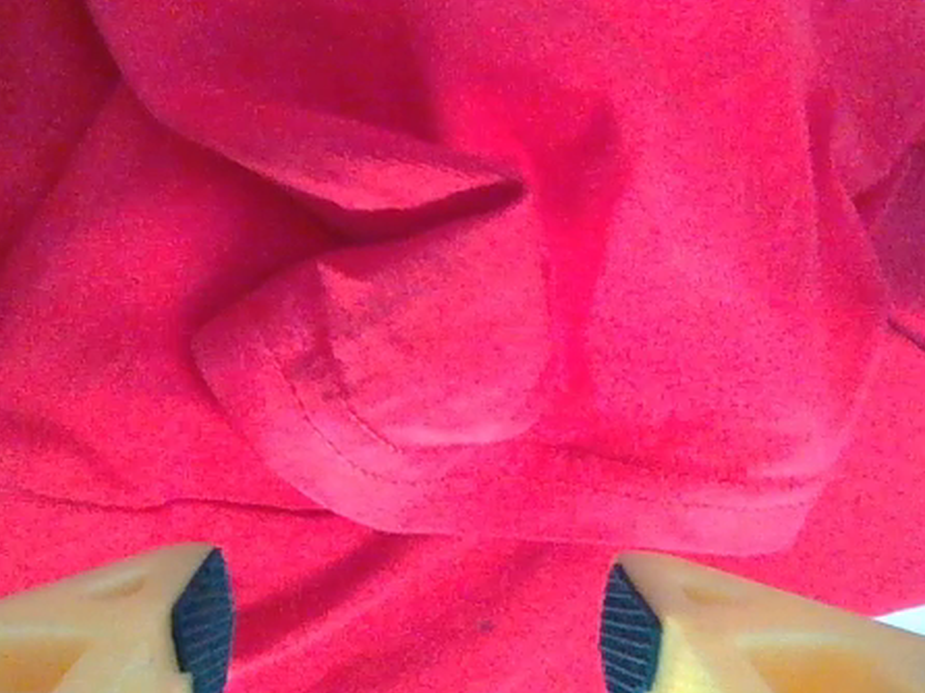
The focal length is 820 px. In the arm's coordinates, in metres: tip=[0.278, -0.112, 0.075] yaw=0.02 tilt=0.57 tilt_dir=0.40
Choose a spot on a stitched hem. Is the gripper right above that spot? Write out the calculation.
Stitched hem: at (382, 430)
Where the gripper would land: (285, 455)
Offset right in the picture ~ 0.013 m
Offset up in the picture ~ 0.004 m
Picture right, in the arm's axes = (cos(yaw), sin(yaw)) = (cos(0.02), sin(0.02)) = (1.000, 0.020)
Picture up, in the arm's axes = (-sin(yaw), cos(yaw)) = (-0.020, 1.000)
Move = offset right * picture right + offset up * picture up = 0.013 * (1.000, 0.020) + 0.004 * (-0.020, 1.000) = (0.013, 0.004) m
Goal = tip + move = (0.278, -0.112) + (0.013, 0.004) = (0.291, -0.108) m
Length of the move = sqrt(0.013**2 + 0.004**2) = 0.014 m
Lined up (within 0.02 m)? 0.014 < 0.02, so yes
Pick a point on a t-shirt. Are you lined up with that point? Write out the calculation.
T-shirt: at (444, 98)
Where the gripper would land: (285, 455)
Offset right in the picture ~ 0.030 m
Offset up in the picture ~ 0.053 m
Picture right, in the arm's axes = (cos(yaw), sin(yaw)) = (cos(0.02), sin(0.02)) = (1.000, 0.020)
Picture up, in the arm's axes = (-sin(yaw), cos(yaw)) = (-0.020, 1.000)
Move = offset right * picture right + offset up * picture up = 0.030 * (1.000, 0.020) + 0.053 * (-0.020, 1.000) = (0.029, 0.054) m
Goal = tip + move = (0.278, -0.112) + (0.029, 0.054) = (0.307, -0.058) m
Length of the move = sqrt(0.029**2 + 0.054**2) = 0.061 m
Lined up (within 0.02 m)? 0.061 >= 0.02, so no
